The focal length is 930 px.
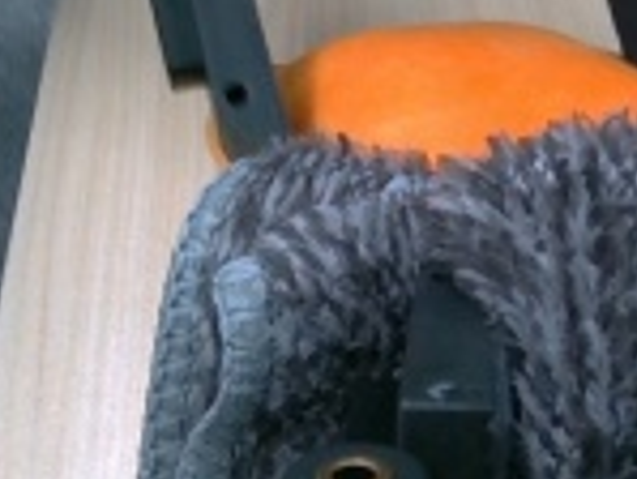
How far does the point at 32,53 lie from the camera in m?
1.382

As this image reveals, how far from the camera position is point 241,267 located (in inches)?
3.45

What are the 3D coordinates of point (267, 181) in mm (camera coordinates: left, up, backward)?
(5, 6, -95)

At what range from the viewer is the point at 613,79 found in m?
0.124

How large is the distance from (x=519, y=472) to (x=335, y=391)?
1.9cm

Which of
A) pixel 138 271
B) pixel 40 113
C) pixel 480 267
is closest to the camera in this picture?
pixel 480 267

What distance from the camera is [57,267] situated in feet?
0.864

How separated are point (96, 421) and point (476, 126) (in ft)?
0.487

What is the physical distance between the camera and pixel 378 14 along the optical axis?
32.1 cm

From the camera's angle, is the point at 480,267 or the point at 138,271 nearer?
the point at 480,267

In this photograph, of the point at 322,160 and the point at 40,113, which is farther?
the point at 40,113

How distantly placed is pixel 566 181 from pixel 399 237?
0.016 metres

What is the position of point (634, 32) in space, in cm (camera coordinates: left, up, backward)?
(-5.4, 3.5, -15.3)

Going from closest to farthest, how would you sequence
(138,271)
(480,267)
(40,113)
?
(480,267) → (138,271) → (40,113)

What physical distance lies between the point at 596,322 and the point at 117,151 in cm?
22.9

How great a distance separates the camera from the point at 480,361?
75 mm

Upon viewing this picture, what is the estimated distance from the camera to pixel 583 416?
2.98 inches

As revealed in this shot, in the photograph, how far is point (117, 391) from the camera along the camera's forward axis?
9.27 inches

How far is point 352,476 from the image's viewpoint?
0.069m

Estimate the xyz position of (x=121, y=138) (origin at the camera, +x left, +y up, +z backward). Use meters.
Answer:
(0.057, 0.030, -0.293)

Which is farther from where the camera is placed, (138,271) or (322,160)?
(138,271)

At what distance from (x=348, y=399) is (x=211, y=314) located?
15mm

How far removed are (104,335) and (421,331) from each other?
0.588ft
